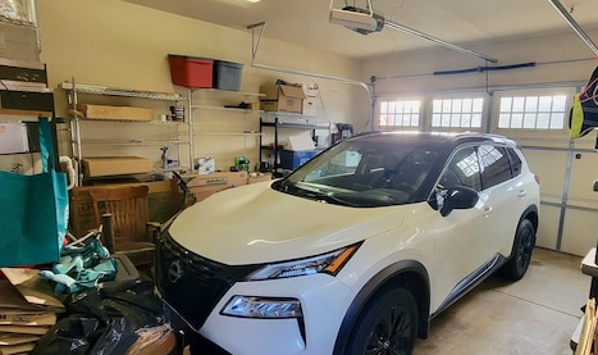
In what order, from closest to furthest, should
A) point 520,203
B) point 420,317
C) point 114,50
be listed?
1. point 420,317
2. point 520,203
3. point 114,50

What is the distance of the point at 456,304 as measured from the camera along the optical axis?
9.46 feet

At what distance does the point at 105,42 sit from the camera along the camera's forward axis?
13.6 feet

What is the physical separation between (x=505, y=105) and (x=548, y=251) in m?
2.18

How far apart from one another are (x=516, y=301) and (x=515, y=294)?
0.58 feet

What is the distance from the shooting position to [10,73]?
2518mm

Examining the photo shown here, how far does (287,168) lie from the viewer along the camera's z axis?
5.51 meters

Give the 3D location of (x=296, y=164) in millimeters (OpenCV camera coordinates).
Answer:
(-16, -200, 5402)

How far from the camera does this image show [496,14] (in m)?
3.68

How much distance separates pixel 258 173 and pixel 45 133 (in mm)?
3700

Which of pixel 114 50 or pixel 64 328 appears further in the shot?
pixel 114 50

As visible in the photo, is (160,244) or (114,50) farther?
(114,50)

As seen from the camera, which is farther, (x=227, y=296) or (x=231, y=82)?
(x=231, y=82)

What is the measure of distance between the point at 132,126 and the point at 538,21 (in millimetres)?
5071

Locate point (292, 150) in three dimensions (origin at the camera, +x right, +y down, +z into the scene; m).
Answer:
(-0.08, -0.42, 5.43)

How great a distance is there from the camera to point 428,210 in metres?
1.98

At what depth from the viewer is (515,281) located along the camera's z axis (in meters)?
3.33

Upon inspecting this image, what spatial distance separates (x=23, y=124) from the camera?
10.3 ft

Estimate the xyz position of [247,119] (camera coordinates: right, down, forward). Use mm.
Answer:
(-772, -897, 5435)

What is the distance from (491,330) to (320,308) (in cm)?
183

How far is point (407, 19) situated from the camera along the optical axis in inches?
159

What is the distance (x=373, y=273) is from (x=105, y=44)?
4116 mm

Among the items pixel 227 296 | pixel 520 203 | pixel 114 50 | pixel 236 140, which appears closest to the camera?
pixel 227 296
